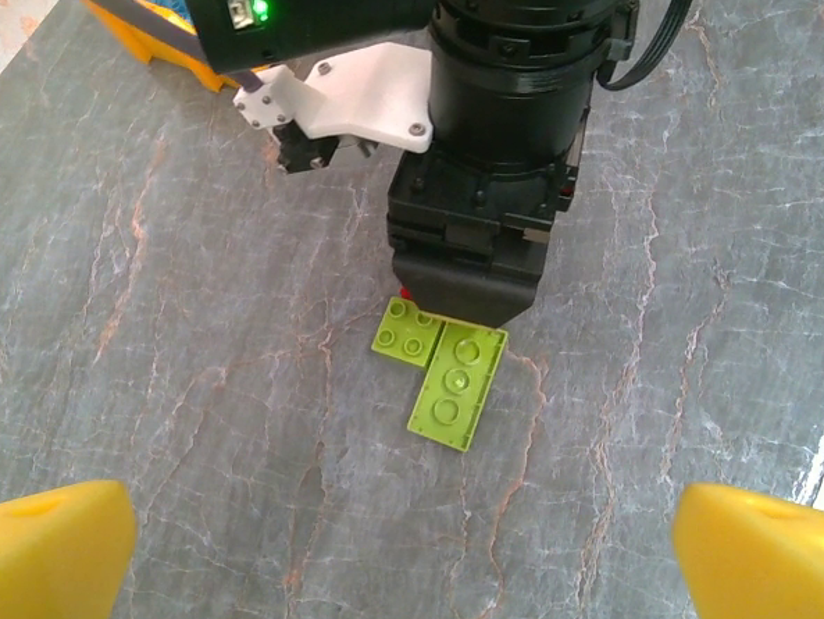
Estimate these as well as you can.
> Distance the end effector must still advance to draw level with the small lime green brick at (409, 331)?
0.192 m.
> How much left-right adjustment before the fingers are lined up with the small lime green brick at (409, 331)?
0.004 m to the right.
